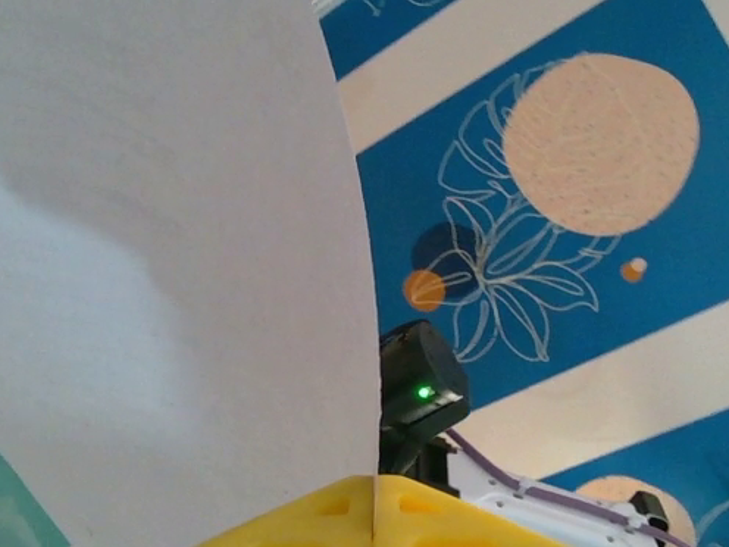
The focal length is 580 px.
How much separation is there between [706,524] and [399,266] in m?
0.536

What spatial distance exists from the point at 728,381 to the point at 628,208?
0.834ft

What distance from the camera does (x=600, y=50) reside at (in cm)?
75.8

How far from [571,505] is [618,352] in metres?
0.374

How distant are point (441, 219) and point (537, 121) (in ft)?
0.608

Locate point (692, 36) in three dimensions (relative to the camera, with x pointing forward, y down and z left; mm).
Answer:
(722, -296, -410)

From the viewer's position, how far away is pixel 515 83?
796mm

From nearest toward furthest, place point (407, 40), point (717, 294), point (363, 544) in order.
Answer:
point (363, 544)
point (717, 294)
point (407, 40)

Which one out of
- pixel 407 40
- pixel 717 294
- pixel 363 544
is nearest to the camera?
pixel 363 544

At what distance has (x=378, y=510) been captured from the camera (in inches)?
3.00

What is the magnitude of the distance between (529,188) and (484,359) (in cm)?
24.7

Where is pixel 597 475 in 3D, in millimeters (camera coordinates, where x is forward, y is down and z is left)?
(783, 278, -321)

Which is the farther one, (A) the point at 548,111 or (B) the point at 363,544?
(A) the point at 548,111

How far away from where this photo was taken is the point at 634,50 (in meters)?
0.745

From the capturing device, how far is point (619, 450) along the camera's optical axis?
0.772m

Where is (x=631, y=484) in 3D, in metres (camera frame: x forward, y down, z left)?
(0.768, 0.286, -0.361)

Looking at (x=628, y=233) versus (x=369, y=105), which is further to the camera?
(x=369, y=105)

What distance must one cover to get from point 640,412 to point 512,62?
1.651 ft

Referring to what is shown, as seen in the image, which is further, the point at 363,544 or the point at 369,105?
the point at 369,105

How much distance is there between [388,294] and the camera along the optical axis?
2.850ft

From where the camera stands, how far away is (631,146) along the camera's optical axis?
0.752m

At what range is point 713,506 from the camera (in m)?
0.736

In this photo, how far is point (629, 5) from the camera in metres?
0.744
